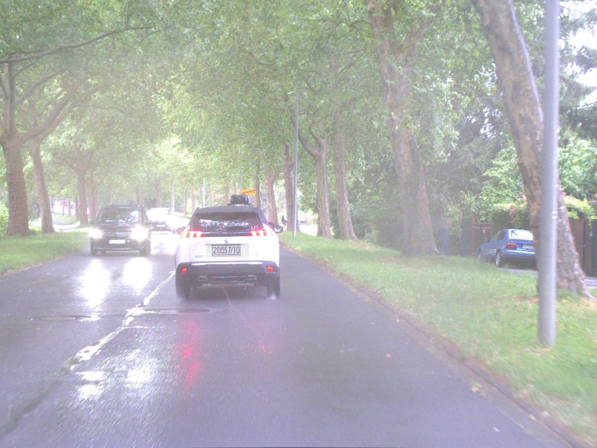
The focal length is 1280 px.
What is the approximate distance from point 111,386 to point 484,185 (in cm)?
5253

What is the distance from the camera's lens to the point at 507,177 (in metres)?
60.1

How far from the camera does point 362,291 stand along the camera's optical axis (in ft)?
75.7

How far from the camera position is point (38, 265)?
32836mm

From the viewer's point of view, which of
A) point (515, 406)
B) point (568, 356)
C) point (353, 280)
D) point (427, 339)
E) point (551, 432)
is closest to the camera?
point (551, 432)

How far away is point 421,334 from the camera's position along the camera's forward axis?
15.3m

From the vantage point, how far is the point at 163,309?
2066 cm

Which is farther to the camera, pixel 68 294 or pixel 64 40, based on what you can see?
pixel 64 40

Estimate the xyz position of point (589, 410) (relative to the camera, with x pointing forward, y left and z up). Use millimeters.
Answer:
(8828, -2007, -1273)

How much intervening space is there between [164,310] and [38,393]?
33.5ft

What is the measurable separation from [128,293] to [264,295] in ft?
10.5

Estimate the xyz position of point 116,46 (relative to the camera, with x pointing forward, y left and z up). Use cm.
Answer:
(4908, 700, 678)

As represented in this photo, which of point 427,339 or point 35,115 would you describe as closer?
point 427,339

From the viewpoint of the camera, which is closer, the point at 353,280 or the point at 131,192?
the point at 131,192

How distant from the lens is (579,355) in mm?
11854

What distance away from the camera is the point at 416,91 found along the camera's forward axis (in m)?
34.0

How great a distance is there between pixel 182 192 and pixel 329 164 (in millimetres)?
42987

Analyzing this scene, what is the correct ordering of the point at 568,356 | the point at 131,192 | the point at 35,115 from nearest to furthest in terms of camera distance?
1. the point at 568,356
2. the point at 131,192
3. the point at 35,115

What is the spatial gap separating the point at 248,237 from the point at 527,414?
1137 centimetres

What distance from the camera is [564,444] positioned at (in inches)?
328

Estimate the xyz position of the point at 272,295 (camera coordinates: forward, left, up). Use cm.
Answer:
(2088, 42, -116)

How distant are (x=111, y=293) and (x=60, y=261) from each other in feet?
43.6

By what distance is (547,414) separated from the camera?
30.7ft
